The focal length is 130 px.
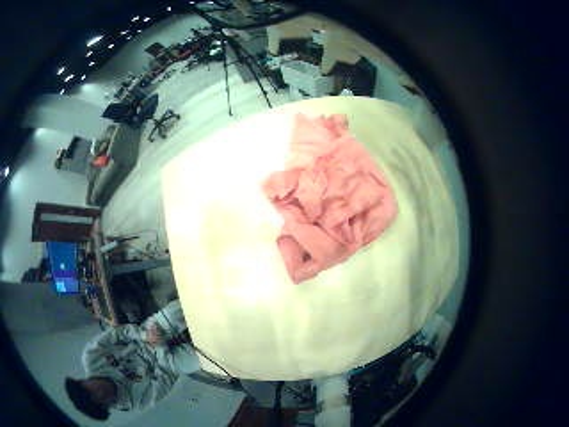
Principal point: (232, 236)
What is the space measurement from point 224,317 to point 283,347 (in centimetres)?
16.9

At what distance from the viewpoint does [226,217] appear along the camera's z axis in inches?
12.67

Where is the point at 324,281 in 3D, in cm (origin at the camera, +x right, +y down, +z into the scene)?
(18.9, 9.3, 23.1)

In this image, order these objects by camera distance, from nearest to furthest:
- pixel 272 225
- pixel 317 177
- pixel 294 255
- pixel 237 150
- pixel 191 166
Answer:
pixel 317 177, pixel 294 255, pixel 272 225, pixel 237 150, pixel 191 166

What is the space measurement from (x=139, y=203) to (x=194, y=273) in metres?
2.123

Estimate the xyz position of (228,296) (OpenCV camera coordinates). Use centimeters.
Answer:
(-1.0, 14.8, 31.3)

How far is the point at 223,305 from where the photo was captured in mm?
318

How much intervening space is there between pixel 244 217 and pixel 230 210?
0.042 metres

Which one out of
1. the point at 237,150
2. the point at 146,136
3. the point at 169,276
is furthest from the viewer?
the point at 146,136

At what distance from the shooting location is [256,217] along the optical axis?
11.47 inches

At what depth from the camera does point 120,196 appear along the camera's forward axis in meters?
2.269

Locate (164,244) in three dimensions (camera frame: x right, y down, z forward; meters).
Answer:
(-0.834, 0.097, 1.519)

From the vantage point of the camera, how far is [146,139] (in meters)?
1.984

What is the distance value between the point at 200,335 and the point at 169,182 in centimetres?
51.8

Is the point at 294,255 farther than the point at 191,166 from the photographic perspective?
No

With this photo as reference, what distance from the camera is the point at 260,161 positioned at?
0.291 metres

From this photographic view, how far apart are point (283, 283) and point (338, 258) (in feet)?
0.398

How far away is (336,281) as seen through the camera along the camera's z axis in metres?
0.220

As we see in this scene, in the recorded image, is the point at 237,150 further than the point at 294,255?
Yes

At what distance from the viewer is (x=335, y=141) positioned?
193 mm

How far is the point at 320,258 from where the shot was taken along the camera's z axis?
17.4cm

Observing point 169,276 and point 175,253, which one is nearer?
point 175,253

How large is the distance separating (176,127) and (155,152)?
537mm
